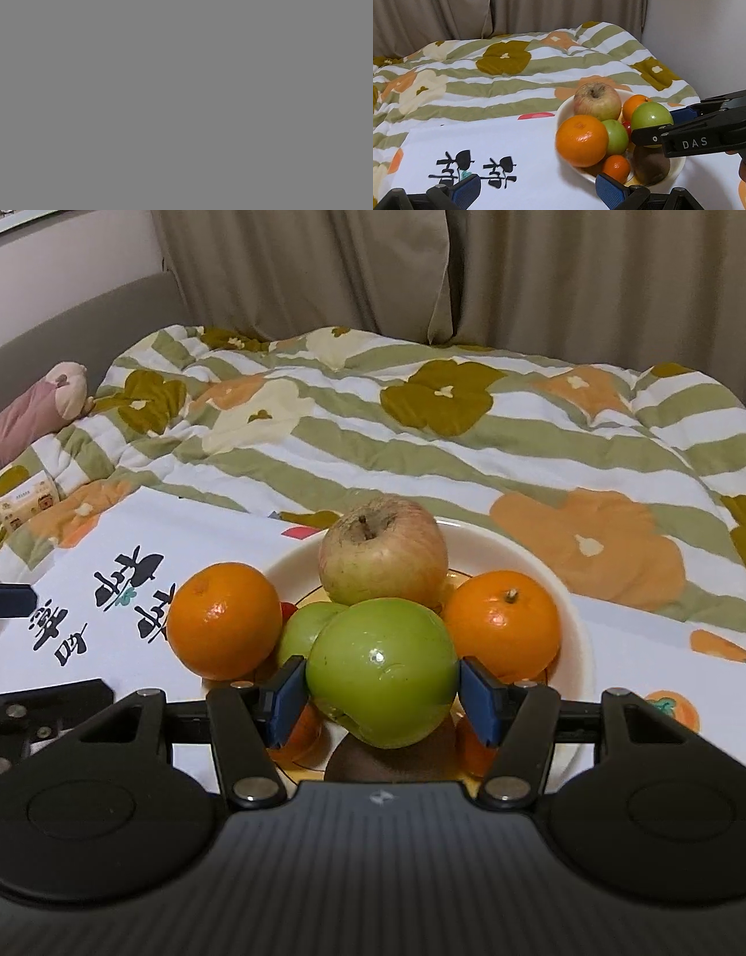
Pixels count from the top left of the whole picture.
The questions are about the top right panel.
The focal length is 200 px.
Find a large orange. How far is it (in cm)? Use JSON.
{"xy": [581, 140], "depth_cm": 19.7}
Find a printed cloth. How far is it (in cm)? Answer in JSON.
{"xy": [513, 148], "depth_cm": 29.1}
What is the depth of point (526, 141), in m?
0.299
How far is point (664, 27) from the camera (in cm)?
92.1
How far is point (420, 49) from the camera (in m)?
1.110
